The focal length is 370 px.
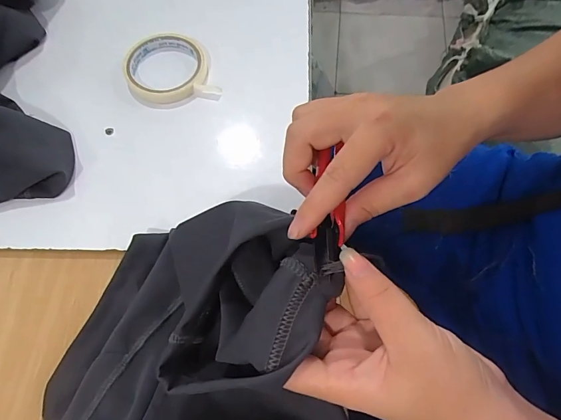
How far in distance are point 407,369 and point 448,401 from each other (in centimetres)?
2.4

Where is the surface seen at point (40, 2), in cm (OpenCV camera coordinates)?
(-30.5, -26.5, 47.8)

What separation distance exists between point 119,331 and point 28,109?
0.938 ft

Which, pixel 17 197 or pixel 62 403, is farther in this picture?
pixel 17 197

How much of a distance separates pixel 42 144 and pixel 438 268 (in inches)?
16.12

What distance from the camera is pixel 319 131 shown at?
0.737 feet

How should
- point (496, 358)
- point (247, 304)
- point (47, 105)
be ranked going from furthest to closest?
point (47, 105) → point (496, 358) → point (247, 304)

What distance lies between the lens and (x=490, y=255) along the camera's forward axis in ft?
1.09

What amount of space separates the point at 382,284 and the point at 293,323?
5.2 centimetres

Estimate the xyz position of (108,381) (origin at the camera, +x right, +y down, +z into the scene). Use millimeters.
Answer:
(-127, 126, 277)

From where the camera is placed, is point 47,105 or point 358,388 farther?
point 47,105

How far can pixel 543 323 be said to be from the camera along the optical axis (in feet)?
0.89

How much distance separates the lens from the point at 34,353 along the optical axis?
328mm

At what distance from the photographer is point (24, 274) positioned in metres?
0.35

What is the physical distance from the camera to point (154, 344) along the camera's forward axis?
29.5cm

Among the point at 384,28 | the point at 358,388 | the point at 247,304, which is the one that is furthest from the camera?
the point at 384,28

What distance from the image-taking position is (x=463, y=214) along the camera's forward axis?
14.47 inches

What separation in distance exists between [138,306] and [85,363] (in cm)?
6.4

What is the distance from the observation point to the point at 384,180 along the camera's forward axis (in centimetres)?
23.3

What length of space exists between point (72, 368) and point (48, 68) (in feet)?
1.14

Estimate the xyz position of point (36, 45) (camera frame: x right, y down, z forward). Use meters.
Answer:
(-0.290, -0.196, 0.446)

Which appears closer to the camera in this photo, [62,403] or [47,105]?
[62,403]

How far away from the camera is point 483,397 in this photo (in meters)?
0.18
